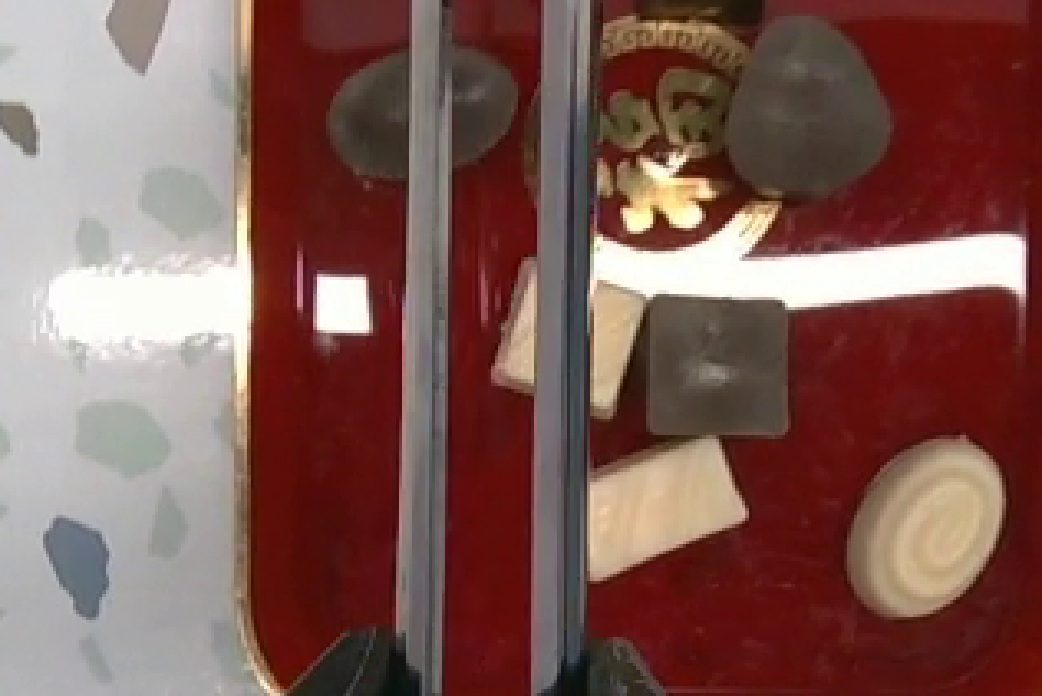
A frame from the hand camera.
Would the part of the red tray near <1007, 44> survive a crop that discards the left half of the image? yes
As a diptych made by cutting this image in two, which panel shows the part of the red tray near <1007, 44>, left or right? right
